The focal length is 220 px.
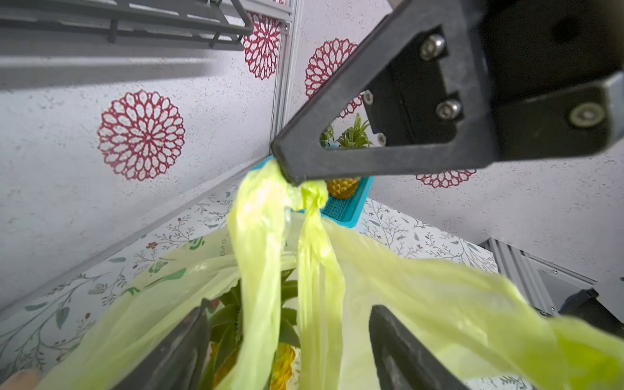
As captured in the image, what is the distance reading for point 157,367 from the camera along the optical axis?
6.0 cm

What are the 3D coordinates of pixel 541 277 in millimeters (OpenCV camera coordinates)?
(557, 187, 583)

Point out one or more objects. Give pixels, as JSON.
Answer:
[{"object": "plastic bag", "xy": [422, 287]}]

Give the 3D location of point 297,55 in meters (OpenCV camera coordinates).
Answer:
(-0.048, -0.407, 0.682)

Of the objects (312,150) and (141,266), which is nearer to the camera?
(312,150)

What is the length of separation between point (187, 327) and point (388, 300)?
0.127 meters

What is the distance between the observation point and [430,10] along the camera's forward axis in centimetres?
7.6

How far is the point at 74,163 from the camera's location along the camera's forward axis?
1.003ft

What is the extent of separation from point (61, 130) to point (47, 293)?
0.792 feet

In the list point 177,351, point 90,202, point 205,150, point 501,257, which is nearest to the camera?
point 177,351

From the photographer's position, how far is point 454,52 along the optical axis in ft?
0.265

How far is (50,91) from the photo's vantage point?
0.842ft

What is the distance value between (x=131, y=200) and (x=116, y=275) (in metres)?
0.131

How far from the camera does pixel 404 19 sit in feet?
0.248

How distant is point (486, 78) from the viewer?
8.5 cm

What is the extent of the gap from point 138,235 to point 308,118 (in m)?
0.517

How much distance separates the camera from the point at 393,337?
0.257 feet

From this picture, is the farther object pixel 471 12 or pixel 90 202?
pixel 90 202
